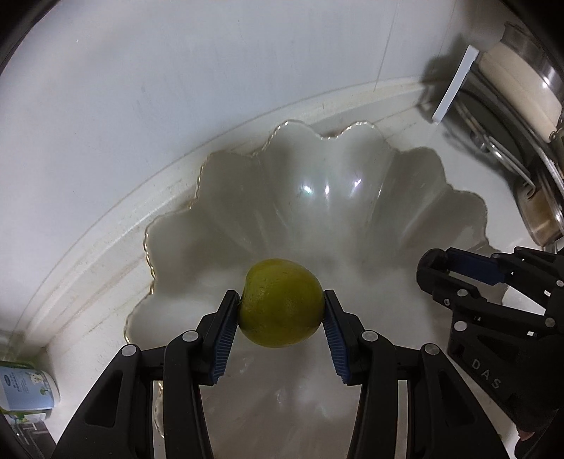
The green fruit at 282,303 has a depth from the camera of 9.4 centimetres.
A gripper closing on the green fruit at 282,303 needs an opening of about 4.1 centimetres.
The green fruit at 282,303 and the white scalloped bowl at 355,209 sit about 11.8 centimetres from each other.
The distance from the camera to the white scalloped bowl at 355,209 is 17.8 centimetres.
